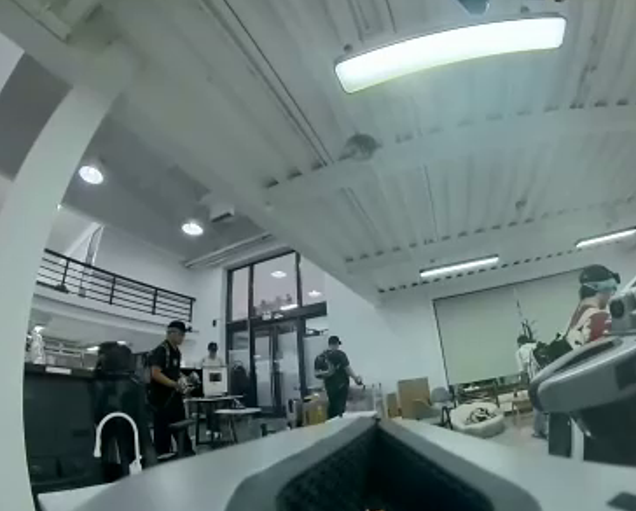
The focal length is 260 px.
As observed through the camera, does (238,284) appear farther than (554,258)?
Yes

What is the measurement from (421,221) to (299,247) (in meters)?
1.49

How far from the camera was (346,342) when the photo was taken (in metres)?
5.33

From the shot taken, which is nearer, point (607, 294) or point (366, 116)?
point (607, 294)

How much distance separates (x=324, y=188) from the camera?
2.23 m

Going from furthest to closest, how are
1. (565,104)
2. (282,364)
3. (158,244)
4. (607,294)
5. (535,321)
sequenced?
1. (158,244)
2. (282,364)
3. (535,321)
4. (565,104)
5. (607,294)

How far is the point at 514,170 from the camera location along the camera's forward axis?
7.092 ft

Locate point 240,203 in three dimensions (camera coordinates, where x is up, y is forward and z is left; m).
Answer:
(0.430, 2.227, 0.647)

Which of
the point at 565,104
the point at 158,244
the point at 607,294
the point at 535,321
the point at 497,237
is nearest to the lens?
the point at 607,294

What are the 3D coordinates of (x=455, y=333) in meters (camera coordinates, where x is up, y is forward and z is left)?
(-1.495, 4.520, -2.649)

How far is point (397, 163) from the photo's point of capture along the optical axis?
193.6 cm

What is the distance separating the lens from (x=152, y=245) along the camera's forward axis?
22.677ft

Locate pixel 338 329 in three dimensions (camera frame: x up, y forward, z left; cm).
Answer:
(-159.4, 552.7, -40.3)

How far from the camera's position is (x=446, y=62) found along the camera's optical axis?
107.2 centimetres

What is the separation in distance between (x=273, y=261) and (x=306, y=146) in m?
5.57

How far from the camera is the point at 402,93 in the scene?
62.88 inches

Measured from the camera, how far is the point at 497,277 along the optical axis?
4.53 meters

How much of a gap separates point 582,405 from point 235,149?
2252 millimetres

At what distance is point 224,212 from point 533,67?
5893 mm

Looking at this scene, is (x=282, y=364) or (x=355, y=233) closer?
(x=355, y=233)

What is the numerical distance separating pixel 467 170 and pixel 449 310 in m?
3.40

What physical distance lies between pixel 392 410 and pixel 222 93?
524.0cm

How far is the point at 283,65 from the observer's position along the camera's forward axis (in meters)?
1.45
